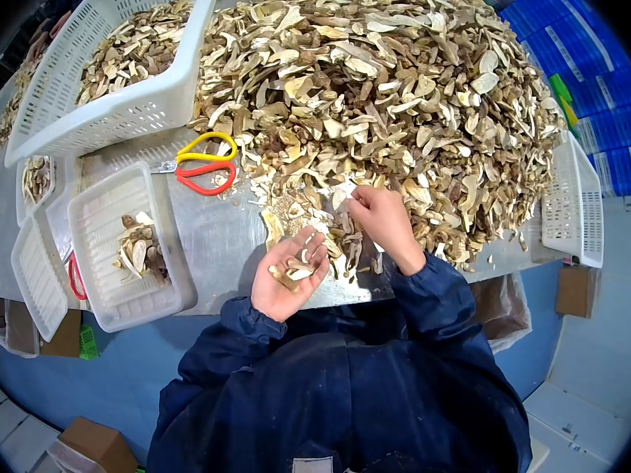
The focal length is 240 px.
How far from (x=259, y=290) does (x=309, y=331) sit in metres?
0.149

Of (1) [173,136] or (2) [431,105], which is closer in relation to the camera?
(2) [431,105]

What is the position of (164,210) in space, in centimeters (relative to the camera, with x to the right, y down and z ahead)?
(-25.6, -4.8, 35.4)

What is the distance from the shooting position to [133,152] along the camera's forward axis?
1.114ft

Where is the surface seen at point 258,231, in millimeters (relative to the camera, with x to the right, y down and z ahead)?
(-91, -9, 384)

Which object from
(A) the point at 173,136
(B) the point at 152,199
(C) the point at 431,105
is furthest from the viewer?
(A) the point at 173,136

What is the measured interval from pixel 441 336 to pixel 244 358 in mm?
297

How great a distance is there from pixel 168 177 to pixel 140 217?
83mm

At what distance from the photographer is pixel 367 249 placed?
418 millimetres

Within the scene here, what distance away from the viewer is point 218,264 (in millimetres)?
374

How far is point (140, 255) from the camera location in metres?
0.313

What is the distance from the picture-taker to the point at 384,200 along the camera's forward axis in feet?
1.017

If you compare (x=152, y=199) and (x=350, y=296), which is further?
(x=350, y=296)

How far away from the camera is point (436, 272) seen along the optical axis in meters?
0.299

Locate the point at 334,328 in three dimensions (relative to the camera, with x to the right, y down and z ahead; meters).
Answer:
(0.035, 0.164, 0.413)

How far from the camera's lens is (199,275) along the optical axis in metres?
0.369

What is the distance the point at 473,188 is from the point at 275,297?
36.8 cm

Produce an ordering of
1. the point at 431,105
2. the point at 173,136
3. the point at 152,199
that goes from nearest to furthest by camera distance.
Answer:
the point at 431,105 < the point at 152,199 < the point at 173,136

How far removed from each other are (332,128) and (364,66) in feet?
0.360

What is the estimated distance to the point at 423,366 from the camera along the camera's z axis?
0.806 ft

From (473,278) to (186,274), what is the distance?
597 mm

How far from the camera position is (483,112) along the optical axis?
0.908ft
